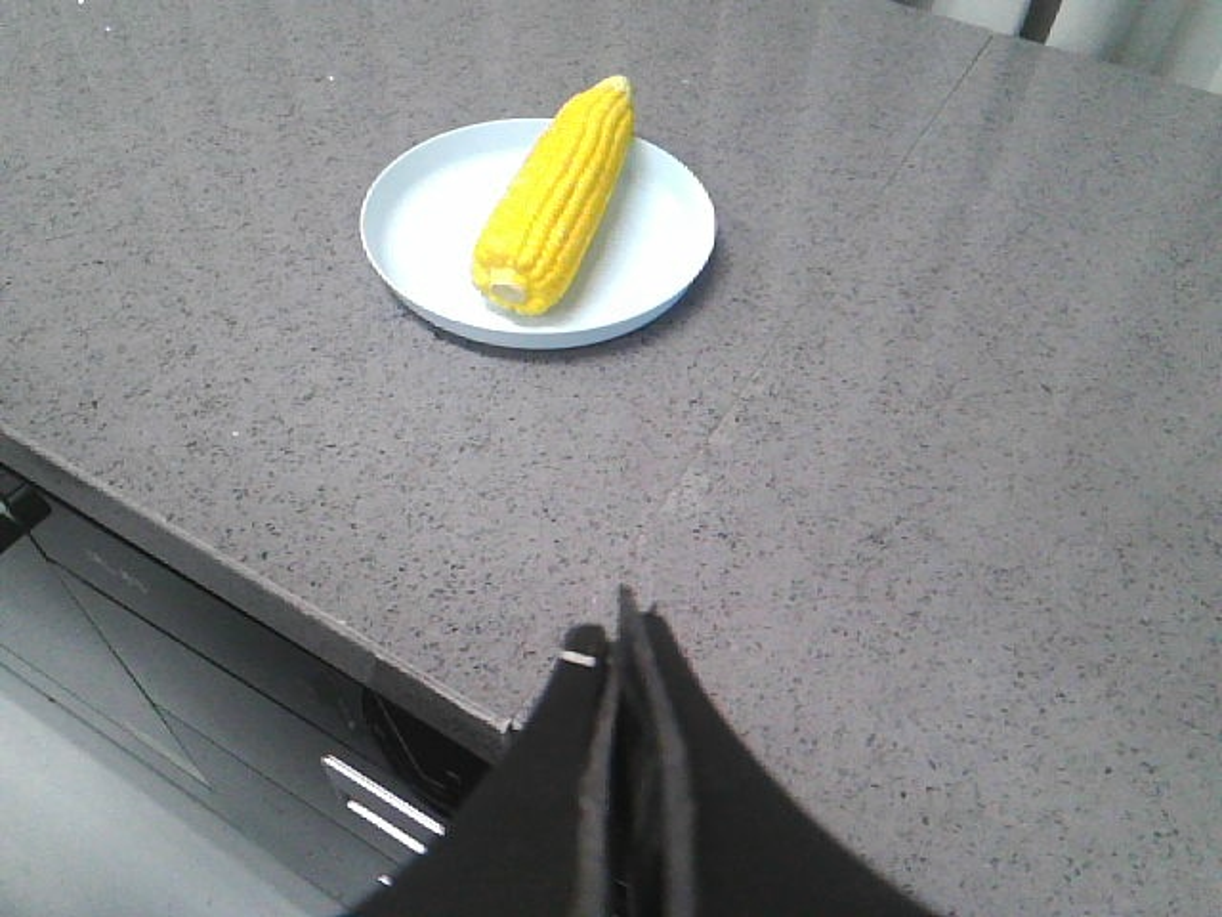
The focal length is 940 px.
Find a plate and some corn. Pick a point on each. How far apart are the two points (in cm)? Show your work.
Plate: pixel (430, 201), depth ≈ 51.9 cm
Corn: pixel (537, 237), depth ≈ 43.9 cm
Gap in the image plane ≈ 7.4 cm
Depth gap = 51.9 − 43.9 = 8.0 cm
Distance = √(gap in the image plane² + depth gap²) = √(7.4² + 8.0²) = 10.9 cm
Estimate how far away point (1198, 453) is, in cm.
42.8
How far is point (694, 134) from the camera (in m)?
0.58
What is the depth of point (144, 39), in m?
0.63
